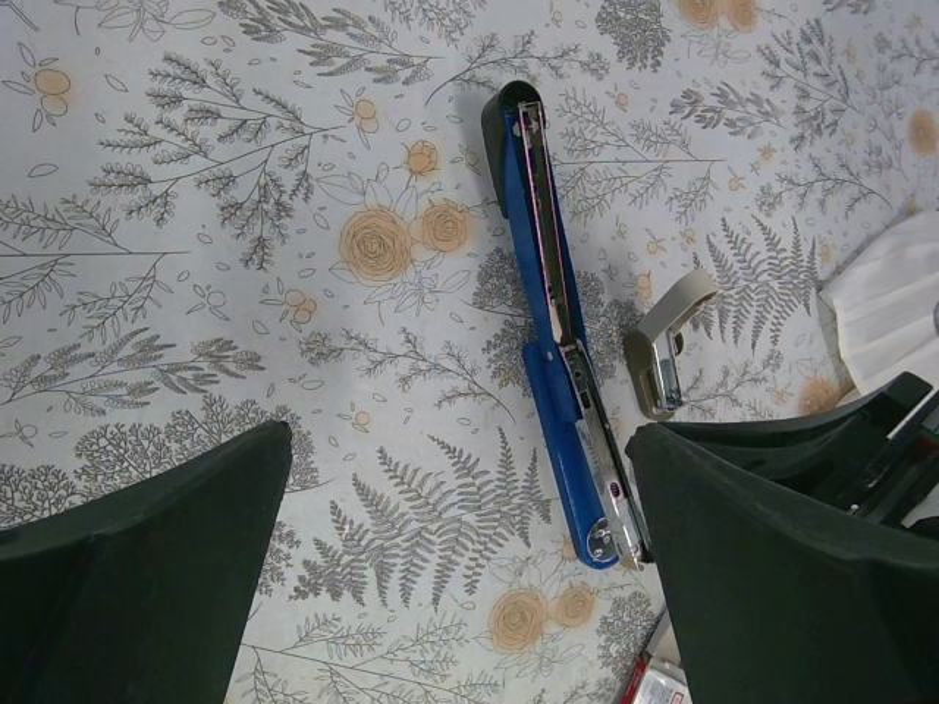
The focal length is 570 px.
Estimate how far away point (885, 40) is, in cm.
46.5
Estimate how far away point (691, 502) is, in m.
0.111
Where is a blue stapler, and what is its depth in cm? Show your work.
Position in the image: (602, 509)
Opposite edges: (499, 93), (613, 562)
Size in pixels = √((613 − 499)² + (562 − 93)²) = 483 px
Actual size ≈ 28.2 cm
Depth = focal length × actual size ÷ size in pixels = 570 × 28.2 ÷ 483 = 33.3 cm
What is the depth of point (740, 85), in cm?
40.4
